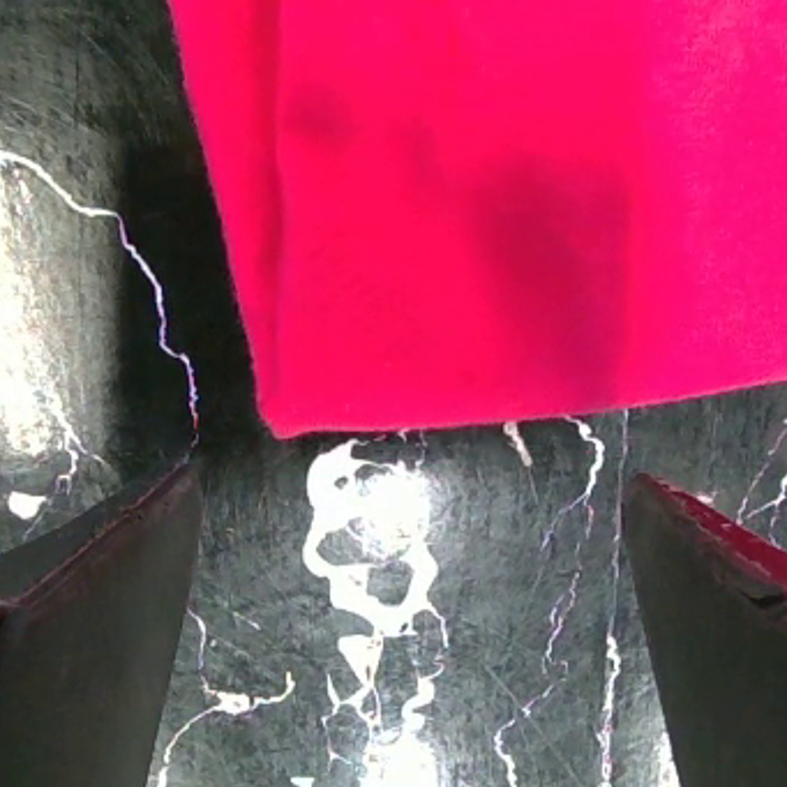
**Question:** How far left or right of the fingertips is the cloth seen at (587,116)?
A. 2.8cm left B. 2.8cm right
**Answer:** B. 2.8cm right

**Question:** From the fingertips, how far forward (along the gripper axis) is the cloth?
A. 2.2cm B. 4.7cm C. 3.2cm D. 1.5cm
**Answer:** B. 4.7cm

